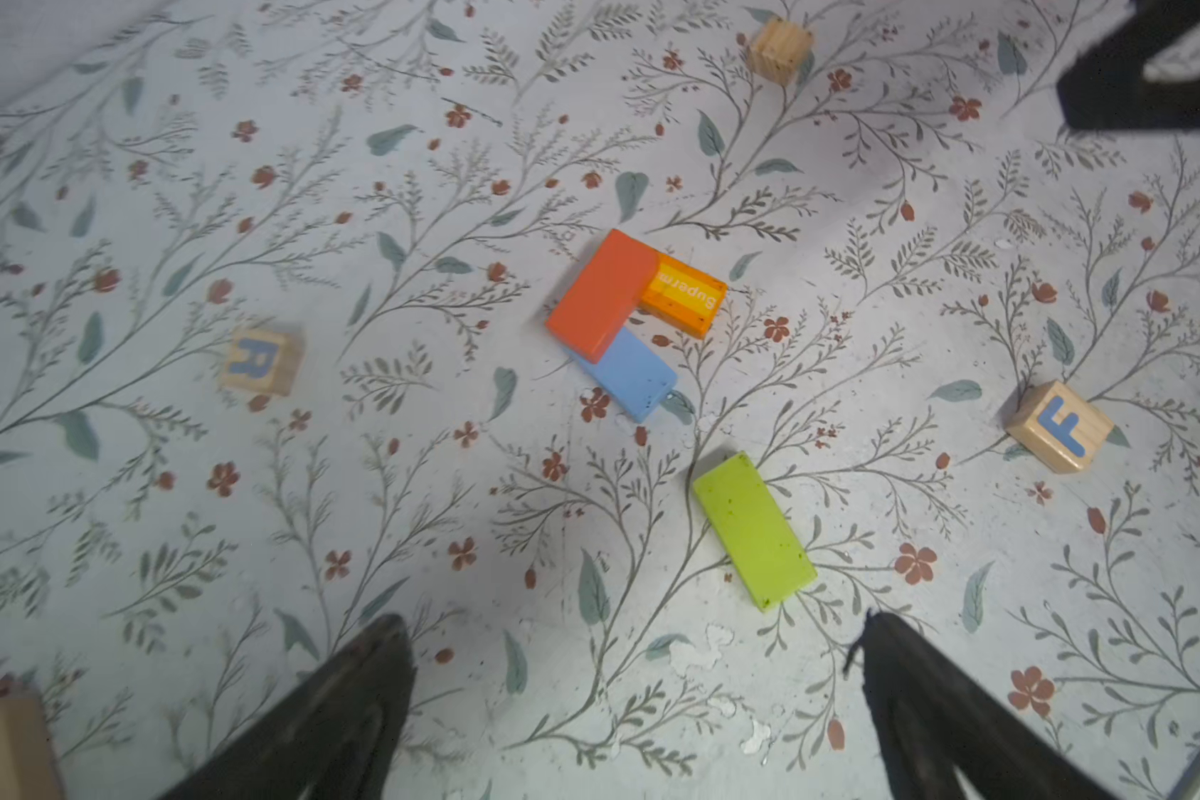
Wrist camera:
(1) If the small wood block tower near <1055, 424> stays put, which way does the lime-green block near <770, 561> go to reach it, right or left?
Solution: right
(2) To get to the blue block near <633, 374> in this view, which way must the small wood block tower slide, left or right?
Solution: left
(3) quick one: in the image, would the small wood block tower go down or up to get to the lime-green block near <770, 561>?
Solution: down
